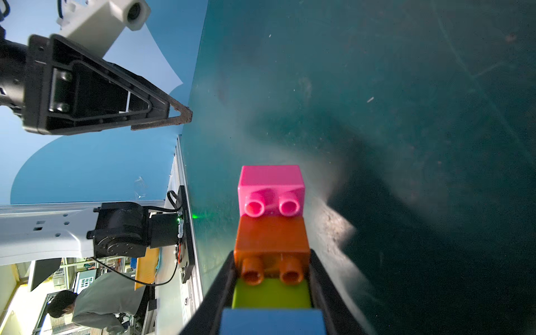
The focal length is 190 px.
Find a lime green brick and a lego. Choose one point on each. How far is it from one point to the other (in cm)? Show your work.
Lime green brick: at (270, 294), depth ≈ 7.2 cm
Lego: at (270, 185), depth ≈ 8.8 cm
Offset across the image ≈ 3.8 cm
Depth offset = 8.8 - 7.2 = 1.6 cm
Distance = √(offset across the image² + depth offset²) = √(3.8² + 1.6²) = 4.1 cm
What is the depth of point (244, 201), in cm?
9.0
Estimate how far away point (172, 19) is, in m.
0.435
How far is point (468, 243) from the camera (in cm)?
6.6
